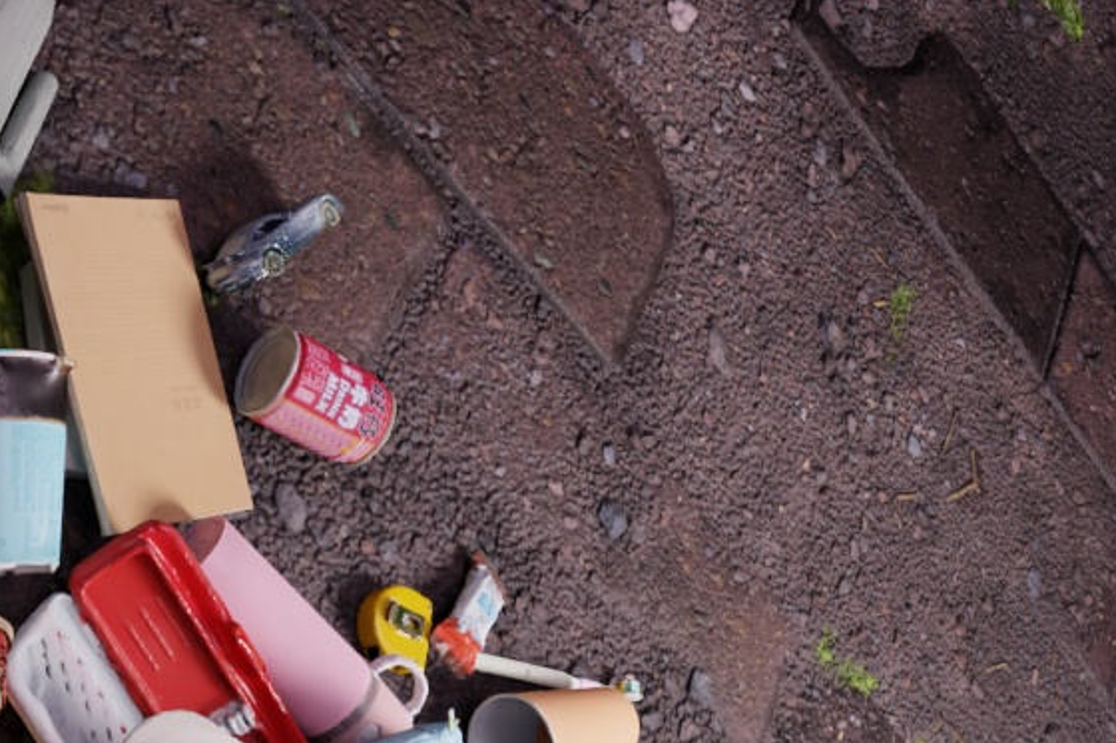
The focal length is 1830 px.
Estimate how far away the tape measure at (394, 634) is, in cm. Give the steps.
Opposite edges: (412, 588), (413, 665)
Physical span ≈ 5.4 cm
Apparent span = √((413 − 412)² + (665 − 588)²) = 77 px
Distance = focal length × physical span / apparent span = 1830 × 5.4 / 77 = 128.3 cm
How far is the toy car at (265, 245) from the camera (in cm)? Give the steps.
Opposite edges: (203, 275), (343, 214)
Physical span ≈ 10.3 cm
Apparent span = √((343 − 203)² + (275 − 214)²) = 153 px
Distance = focal length × physical span / apparent span = 1830 × 10.3 / 153 = 123.2 cm
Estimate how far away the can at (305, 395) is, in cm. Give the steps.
Opposite edges: (244, 358), (388, 437)
Physical span ≈ 11.0 cm
Apparent span = √((388 − 244)² + (437 − 358)²) = 164 px
Distance = focal length × physical span / apparent span = 1830 × 11.0 / 164 = 122.7 cm
